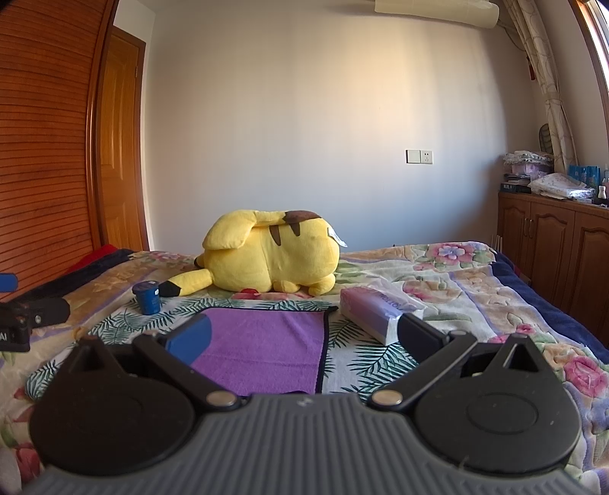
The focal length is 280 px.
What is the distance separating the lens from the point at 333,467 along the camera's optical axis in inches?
1.45

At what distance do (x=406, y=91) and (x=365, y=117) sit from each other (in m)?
0.320

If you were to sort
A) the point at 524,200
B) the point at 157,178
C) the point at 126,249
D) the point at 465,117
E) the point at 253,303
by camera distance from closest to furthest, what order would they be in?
the point at 253,303 < the point at 126,249 < the point at 524,200 < the point at 465,117 < the point at 157,178

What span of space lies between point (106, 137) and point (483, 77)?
2.461 metres

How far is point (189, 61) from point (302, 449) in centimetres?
216.7

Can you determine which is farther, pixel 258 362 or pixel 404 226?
pixel 404 226

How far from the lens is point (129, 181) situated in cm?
161.0

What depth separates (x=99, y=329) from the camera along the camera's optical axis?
46.1cm

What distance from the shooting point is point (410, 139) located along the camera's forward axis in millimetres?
1517

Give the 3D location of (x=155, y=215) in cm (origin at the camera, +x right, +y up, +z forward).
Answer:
(-108.9, 24.4, 183.2)

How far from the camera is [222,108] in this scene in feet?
5.258

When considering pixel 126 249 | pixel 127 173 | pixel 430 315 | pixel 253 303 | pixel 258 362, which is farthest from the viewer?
pixel 127 173

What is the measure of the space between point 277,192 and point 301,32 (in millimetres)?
1089

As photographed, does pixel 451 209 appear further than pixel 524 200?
Yes

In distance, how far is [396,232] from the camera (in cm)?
166.6

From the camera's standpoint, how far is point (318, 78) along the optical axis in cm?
149.7

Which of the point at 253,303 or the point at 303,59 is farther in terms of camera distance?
the point at 303,59

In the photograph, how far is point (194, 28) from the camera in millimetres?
1461

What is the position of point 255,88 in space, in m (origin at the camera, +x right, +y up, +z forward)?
(-0.313, 1.014, 1.550)

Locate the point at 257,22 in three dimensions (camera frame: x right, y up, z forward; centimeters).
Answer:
(-32.8, 153.2, 142.5)

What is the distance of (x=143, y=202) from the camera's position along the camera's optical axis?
1752 mm

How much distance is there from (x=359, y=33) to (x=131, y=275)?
181.0cm

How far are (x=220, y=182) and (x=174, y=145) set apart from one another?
0.451 metres
